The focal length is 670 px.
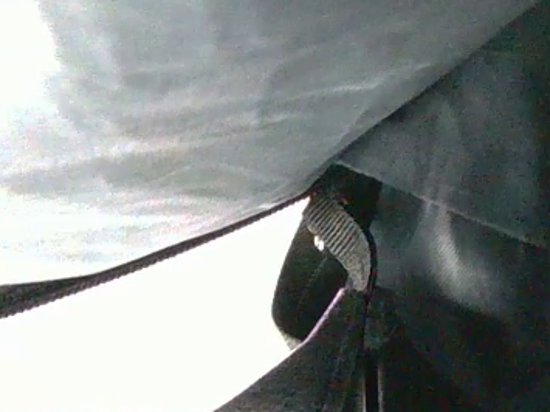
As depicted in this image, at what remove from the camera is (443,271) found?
0.164 m

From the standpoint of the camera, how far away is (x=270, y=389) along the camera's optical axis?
0.292 ft

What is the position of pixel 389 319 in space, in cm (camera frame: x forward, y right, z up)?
(11.9, 2.1, -2.1)

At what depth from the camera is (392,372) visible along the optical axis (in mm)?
93

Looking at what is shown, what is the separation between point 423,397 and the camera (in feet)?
0.270

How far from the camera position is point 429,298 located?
16.5 cm

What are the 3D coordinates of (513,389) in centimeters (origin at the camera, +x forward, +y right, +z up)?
(16.2, 6.1, -4.7)

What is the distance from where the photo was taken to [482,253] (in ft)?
0.528

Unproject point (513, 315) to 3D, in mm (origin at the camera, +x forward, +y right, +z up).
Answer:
(160, 60, -28)

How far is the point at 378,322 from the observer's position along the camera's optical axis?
4.59 inches

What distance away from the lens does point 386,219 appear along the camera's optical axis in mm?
169

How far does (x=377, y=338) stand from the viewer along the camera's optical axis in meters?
0.108
